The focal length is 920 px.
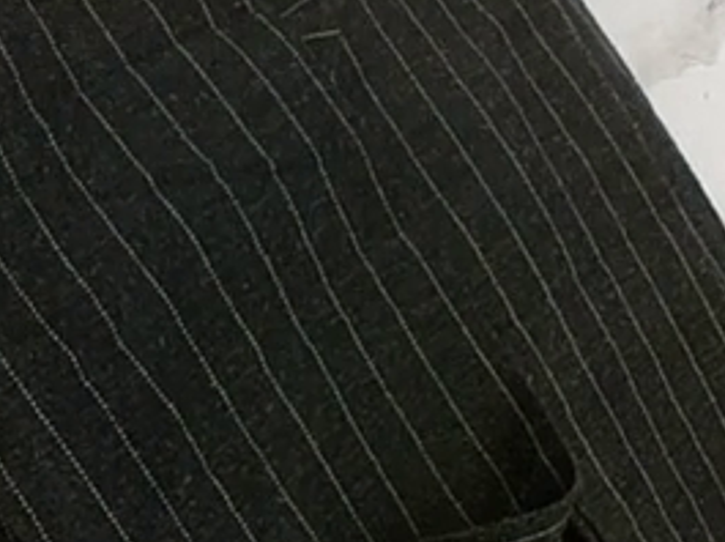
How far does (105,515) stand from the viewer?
15.8cm

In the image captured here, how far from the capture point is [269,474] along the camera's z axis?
0.175 m

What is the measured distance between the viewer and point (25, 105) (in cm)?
17.2

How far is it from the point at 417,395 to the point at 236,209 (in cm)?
5.5

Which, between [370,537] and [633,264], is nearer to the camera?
[370,537]

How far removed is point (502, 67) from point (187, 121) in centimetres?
9.0

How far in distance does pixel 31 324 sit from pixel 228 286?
4.0cm

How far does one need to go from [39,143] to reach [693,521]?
178mm

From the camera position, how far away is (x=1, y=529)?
16.2 centimetres

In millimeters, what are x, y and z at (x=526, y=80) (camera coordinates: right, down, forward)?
(43, -50, 237)

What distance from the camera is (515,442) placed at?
0.203 meters

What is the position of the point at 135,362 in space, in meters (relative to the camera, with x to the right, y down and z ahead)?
(-0.042, 0.017, 0.168)

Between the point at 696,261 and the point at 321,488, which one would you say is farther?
the point at 696,261

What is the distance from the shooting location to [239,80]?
19.4cm

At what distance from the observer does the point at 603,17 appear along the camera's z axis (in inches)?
11.31

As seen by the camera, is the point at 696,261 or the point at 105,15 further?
the point at 696,261

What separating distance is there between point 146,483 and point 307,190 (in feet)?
0.232

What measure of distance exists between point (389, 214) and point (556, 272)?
45mm

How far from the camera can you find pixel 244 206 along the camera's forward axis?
0.613ft

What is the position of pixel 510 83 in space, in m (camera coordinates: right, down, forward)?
(0.038, -0.049, 0.235)

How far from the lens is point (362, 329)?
19.5 cm
